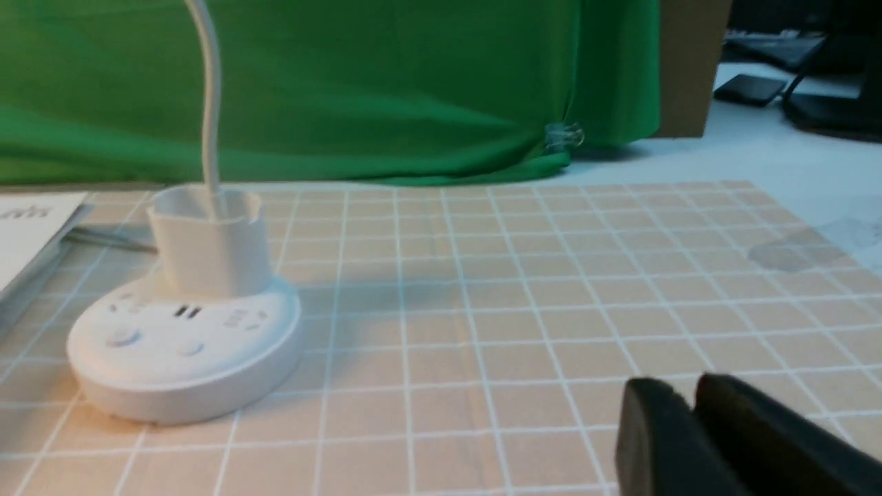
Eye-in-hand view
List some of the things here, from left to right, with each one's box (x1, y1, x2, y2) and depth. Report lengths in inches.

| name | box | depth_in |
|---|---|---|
| green cloth | [0, 0, 657, 185] | 23.9 |
| white book | [0, 193, 90, 336] | 17.6 |
| white round device | [68, 273, 302, 424] | 13.6 |
| metal binder clip | [545, 123, 585, 154] | 25.1 |
| brown cardboard box | [655, 0, 732, 138] | 27.4 |
| black monitor stand | [783, 19, 882, 143] | 31.6 |

